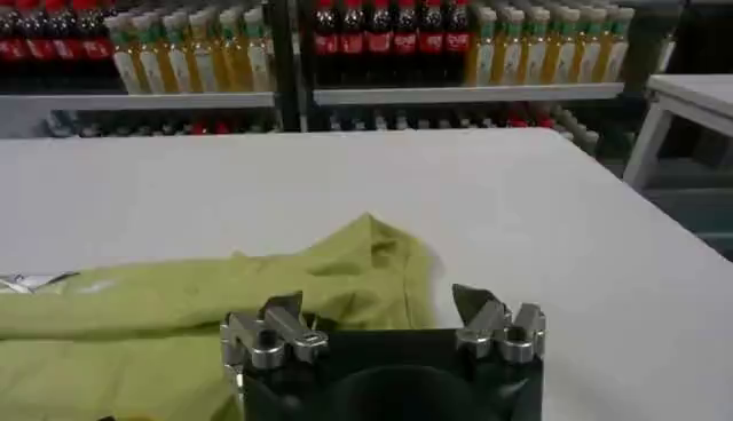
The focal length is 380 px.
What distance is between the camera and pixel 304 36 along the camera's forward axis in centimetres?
104.6

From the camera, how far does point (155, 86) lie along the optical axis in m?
1.056

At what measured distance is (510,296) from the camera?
0.303 metres

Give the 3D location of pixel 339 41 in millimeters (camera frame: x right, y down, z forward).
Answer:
(-85, -476, 1021)

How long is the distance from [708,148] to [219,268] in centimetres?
258.8

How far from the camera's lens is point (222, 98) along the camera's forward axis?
1.057 meters

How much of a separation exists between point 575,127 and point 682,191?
1.129 metres

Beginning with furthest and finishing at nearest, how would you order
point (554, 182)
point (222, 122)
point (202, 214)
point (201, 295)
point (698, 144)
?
point (698, 144), point (222, 122), point (554, 182), point (202, 214), point (201, 295)

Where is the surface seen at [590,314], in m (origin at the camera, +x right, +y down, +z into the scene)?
(0.168, 0.073, 0.288)

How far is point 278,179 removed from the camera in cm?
48.1

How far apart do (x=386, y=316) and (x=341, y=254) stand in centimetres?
7.1

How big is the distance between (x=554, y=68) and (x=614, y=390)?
3.439ft

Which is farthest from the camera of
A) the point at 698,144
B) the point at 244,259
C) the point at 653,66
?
the point at 698,144

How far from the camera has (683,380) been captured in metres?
0.240

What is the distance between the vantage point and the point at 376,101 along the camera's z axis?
3.565 feet

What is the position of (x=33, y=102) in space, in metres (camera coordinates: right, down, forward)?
(-0.940, -0.322, 1.046)

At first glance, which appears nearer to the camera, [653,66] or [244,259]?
[244,259]

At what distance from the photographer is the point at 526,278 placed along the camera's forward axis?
32.2cm

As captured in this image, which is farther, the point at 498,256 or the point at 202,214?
the point at 202,214

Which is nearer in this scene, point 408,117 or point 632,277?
point 632,277

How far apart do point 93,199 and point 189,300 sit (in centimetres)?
24.8

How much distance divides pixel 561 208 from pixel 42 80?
4.409 feet

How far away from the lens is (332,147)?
568mm
